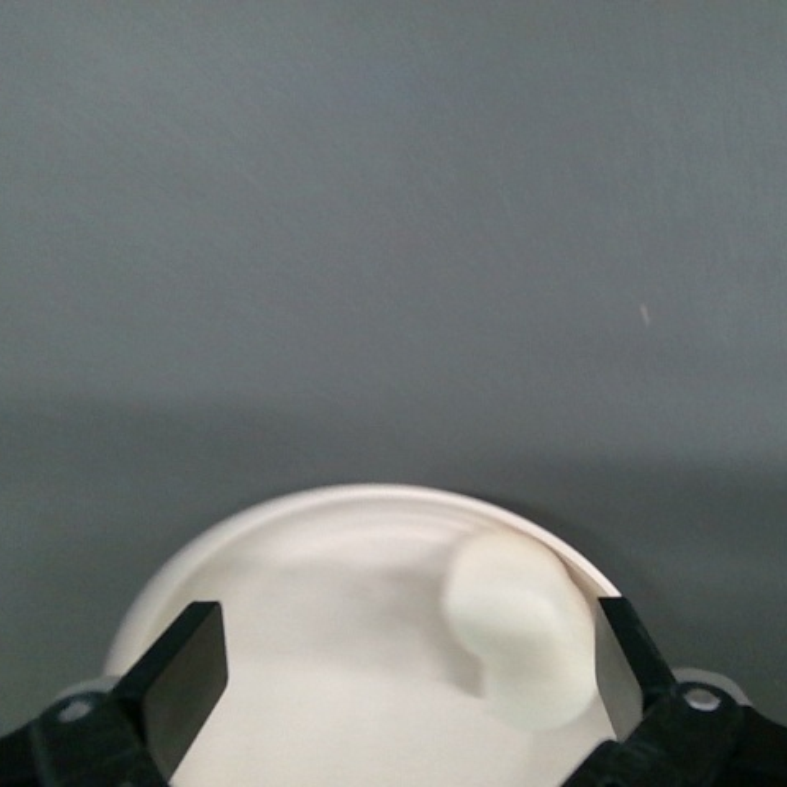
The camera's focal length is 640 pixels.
Operator: Hey, how wide's the bun?
Robot: 4 cm
Operator: The bun: how long?
Robot: 7 cm
Operator: I'm wondering how far the plate at (333, 658) is from the bun at (517, 632).
Robot: 8 cm
Operator: Okay, the plate versus the bun: which one's closer to the camera?
Robot: the bun
